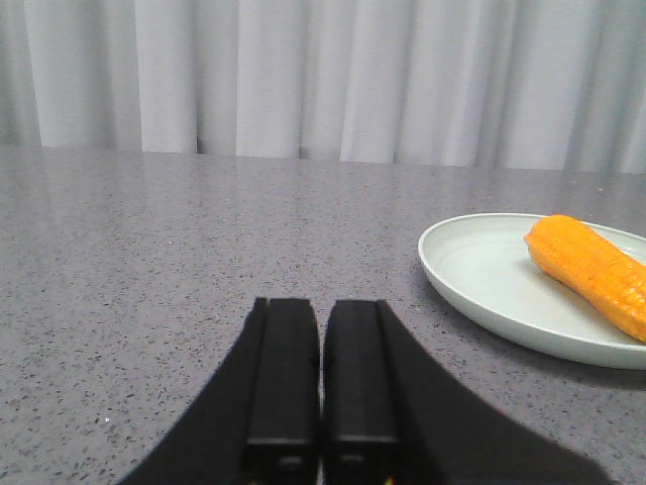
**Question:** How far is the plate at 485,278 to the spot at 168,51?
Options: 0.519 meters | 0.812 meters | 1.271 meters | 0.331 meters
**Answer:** 0.519 meters

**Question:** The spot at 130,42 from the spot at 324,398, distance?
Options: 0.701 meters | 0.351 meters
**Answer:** 0.701 meters

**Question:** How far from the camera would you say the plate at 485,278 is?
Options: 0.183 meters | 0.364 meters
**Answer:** 0.364 meters

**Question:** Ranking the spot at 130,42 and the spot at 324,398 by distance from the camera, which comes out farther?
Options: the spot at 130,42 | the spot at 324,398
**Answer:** the spot at 130,42

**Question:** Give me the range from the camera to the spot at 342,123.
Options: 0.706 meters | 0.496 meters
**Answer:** 0.706 meters

